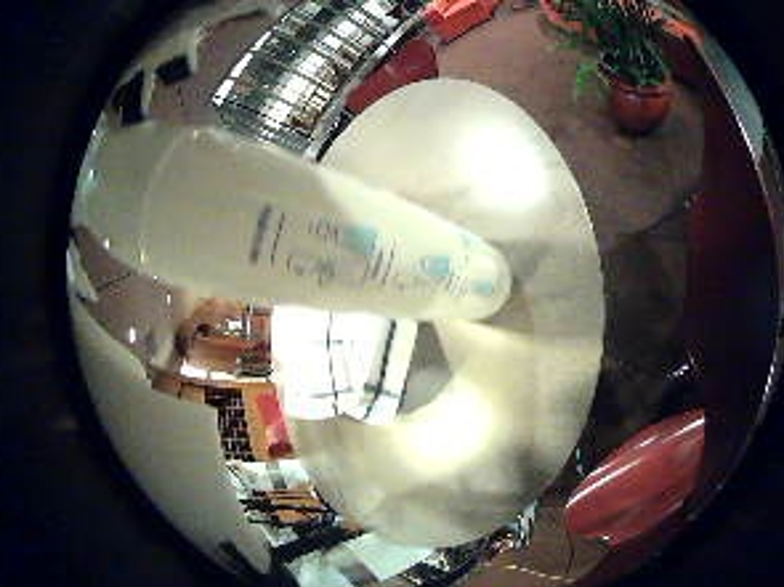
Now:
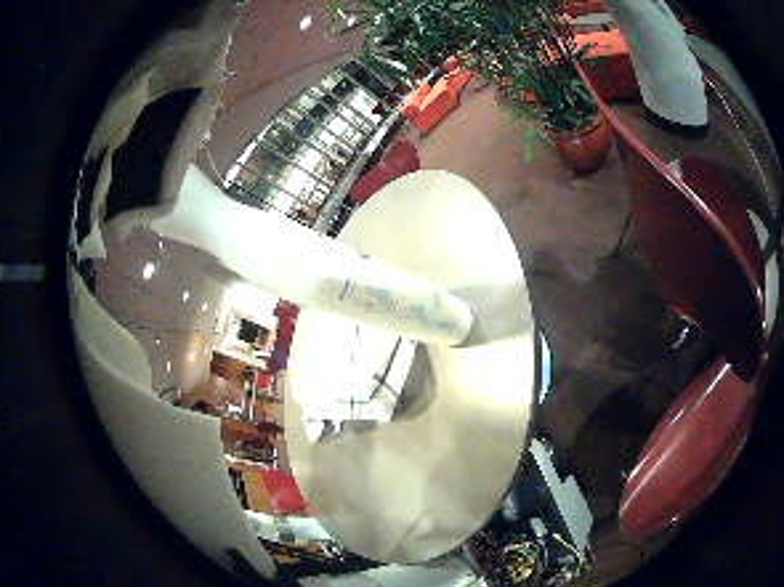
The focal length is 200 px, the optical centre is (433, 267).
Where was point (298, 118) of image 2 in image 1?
[302, 24]
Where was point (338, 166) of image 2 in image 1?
[343, 70]
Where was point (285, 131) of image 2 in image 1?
[286, 38]
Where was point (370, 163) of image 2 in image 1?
[379, 67]
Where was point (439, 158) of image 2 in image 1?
[462, 70]
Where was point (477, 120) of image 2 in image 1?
[513, 40]
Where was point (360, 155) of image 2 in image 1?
[368, 59]
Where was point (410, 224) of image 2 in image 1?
[416, 163]
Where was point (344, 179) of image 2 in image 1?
[347, 84]
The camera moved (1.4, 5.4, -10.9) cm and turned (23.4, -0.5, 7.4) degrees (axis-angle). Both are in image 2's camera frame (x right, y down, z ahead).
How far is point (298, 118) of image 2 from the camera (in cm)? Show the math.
Match in image 1: (302, 24)
Lens distortion: too large to triangulate
Estimated depth ≈ 340.4 cm
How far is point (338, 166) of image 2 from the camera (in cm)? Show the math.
Match in image 1: (343, 70)
Lens distortion: too large to triangulate
Estimated depth ≈ 415.0 cm
